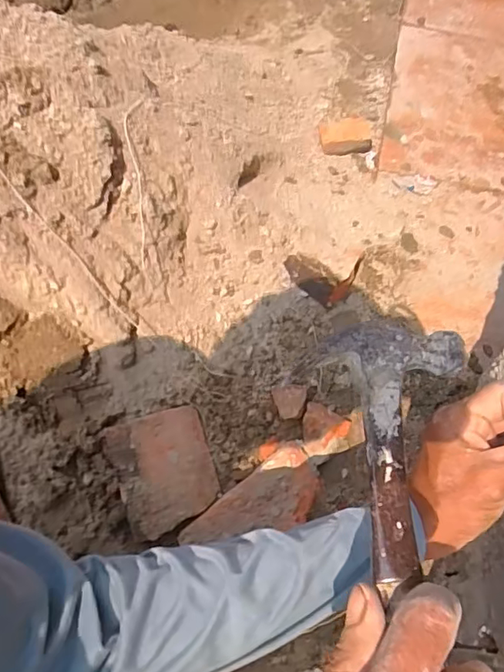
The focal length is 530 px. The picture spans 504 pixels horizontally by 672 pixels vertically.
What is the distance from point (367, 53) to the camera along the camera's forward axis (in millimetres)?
1067

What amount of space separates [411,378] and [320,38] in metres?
0.82

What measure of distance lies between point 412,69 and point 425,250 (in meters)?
0.44

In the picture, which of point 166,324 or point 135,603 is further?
point 166,324

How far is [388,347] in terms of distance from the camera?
26.4 cm

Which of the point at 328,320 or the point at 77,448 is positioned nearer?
the point at 77,448

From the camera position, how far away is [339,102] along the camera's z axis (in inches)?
38.39

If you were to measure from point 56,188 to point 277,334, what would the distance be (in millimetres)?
281

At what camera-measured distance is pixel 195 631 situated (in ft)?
1.06

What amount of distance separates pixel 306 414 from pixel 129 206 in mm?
299

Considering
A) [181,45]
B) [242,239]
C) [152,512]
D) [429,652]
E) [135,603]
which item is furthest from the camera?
[181,45]

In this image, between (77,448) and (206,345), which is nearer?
(77,448)

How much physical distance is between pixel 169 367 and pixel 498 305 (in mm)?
450

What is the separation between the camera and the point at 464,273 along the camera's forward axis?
734 mm

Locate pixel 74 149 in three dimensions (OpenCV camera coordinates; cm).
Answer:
(-17.1, -18.4, 57.3)

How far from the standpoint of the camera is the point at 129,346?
1.987 ft

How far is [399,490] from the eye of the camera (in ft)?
0.77

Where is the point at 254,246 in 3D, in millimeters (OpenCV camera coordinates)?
(8, -112, 682)

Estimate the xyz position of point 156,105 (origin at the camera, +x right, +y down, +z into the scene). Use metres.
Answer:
(-0.104, -0.262, 0.646)

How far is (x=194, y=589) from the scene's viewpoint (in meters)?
0.33

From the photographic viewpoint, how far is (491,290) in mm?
719

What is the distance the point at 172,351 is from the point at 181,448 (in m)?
0.11

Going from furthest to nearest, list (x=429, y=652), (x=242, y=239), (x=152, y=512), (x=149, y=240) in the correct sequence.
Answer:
(x=242, y=239) → (x=149, y=240) → (x=152, y=512) → (x=429, y=652)
